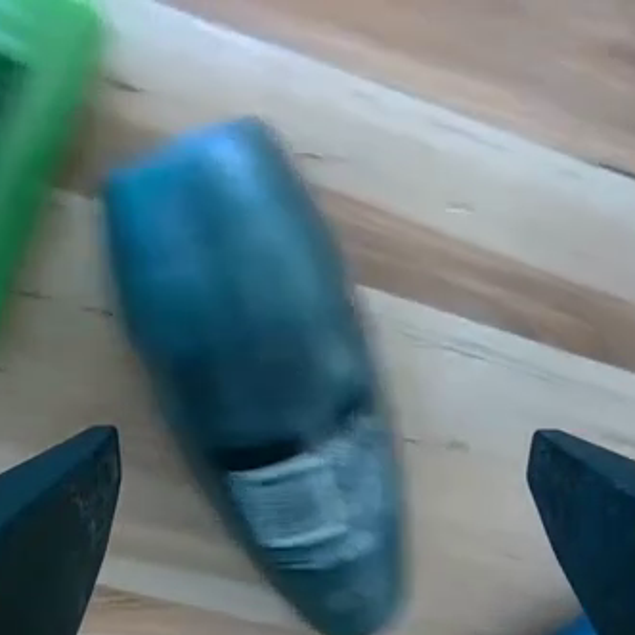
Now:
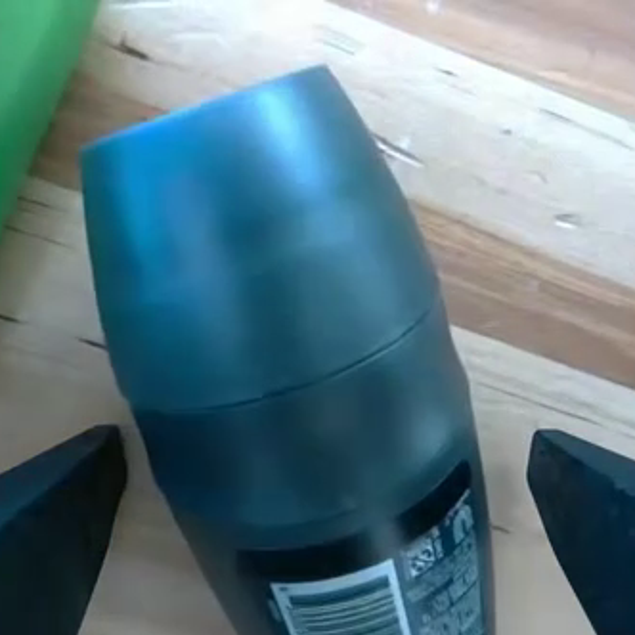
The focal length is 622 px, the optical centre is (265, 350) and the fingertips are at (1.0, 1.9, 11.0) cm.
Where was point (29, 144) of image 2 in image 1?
[50, 165]
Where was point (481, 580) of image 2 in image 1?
[386, 466]
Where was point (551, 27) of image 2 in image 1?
[441, 60]
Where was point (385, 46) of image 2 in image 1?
[313, 77]
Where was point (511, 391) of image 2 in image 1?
[420, 336]
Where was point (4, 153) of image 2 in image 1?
[34, 173]
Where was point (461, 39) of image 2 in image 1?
[372, 70]
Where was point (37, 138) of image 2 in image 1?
[55, 160]
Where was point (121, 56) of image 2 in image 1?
[115, 90]
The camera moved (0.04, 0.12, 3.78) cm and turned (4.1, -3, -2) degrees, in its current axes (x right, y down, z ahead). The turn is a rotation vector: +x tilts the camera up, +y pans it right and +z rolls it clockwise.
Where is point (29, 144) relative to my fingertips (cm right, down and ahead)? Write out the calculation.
Same point in image 1: (50, 165)
Lens distortion: small
Corrected for the turn = (50, 165) rotated by (-4.1, 3, 2) degrees = (95, 209)
Shift in x = 95 − 29 = 66 px
Pixels from centre = 95 − 265 = -170 px
Depth = (focal length × move right − pixels from centre × move ahead) ÷ shift = (622 × 0.04 − (-170) × 3.78) ÷ 66 = (24.88 − (-642.6)) ÷ 66 = 667.48 ÷ 66 = 10.1 cm
Right of the camera = (x − centre x) × depth ÷ focal length = (29 − 265) × 10.1 ÷ 622 = -3.8 cm
Down from the camera = (y − centre y) × depth ÷ focal length = (144 − 350) × 10.1 ÷ 622 = -3.3 cm
From the fingertips = (right, down, depth) − fingertips = (-3.8, -3.3, 10.1) − (1.0, 1.9, 11.0) = (-4.8, -5.2, -0.9) cm
Is that point where the fingertips would close? no
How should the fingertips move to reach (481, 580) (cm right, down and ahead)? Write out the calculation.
Same point in image 1: (386, 466)
Lens distortion: small
Corrected for the turn = (386, 466) rotated by (-4.1, 3, 2) degrees = (417, 519)
Shift in x = 417 − 481 = -64 px
Pixels from centre = 417 − 265 = 152 px
Depth = (focal length × move right − pixels from centre × move ahead) ÷ shift = (622 × 0.04 − 152 × 3.78) ÷ (-64) = (24.88 − 574.56) ÷ (-64) = -549.68 ÷ (-64) = 8.6 cm
Right of the camera = (x − centre x) × depth ÷ focal length = (481 − 265) × 8.6 ÷ 622 = 3.0 cm
Down from the camera = (y − centre y) × depth ÷ focal length = (580 − 350) × 8.6 ÷ 622 = 3.2 cm
From the fingertips = (right, down, depth) − fingertips = (3.0, 3.2, 8.6) − (1.0, 1.9, 11.0) = (2.0, 1.3, -2.4) cm
Is that point where the fingertips would close? maybe
